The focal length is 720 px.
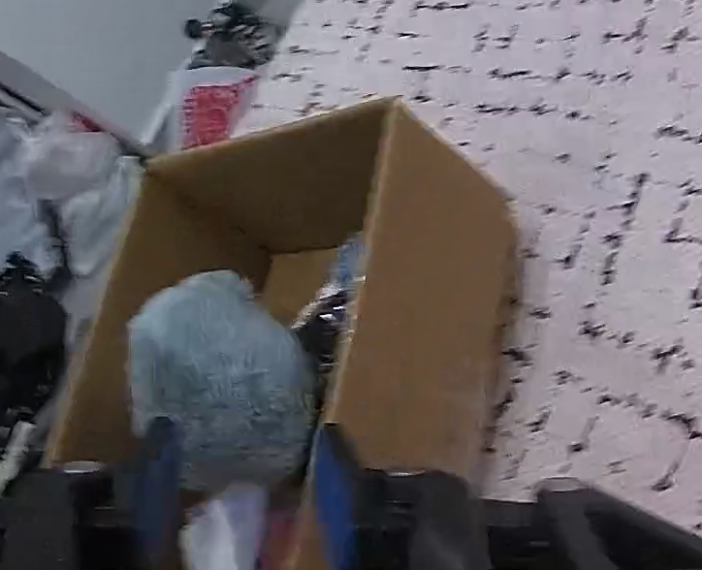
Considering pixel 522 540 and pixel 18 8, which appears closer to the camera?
pixel 522 540

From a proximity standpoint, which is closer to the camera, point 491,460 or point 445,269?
point 445,269

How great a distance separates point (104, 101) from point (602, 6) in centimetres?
117.9

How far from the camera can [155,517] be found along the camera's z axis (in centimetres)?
9.8

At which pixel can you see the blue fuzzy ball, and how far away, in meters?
[217, 374], 0.262 meters

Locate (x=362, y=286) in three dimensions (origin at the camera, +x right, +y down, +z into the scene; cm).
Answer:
(0.3, 0.0, 21.3)

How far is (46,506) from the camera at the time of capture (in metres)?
0.08

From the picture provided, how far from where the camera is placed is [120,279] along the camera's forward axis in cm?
31.7

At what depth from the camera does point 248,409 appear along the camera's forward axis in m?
0.26

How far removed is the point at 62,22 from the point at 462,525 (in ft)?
4.42

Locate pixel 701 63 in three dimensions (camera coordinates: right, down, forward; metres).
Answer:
(0.145, -0.087, 0.261)

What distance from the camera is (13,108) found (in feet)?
4.61

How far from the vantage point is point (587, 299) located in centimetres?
27.0

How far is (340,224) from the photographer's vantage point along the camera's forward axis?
1.099 ft

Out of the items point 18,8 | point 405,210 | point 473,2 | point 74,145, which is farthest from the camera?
point 74,145

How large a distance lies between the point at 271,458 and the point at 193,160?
0.14 metres

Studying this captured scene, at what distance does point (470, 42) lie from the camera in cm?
36.1

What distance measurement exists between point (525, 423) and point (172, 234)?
0.606 feet
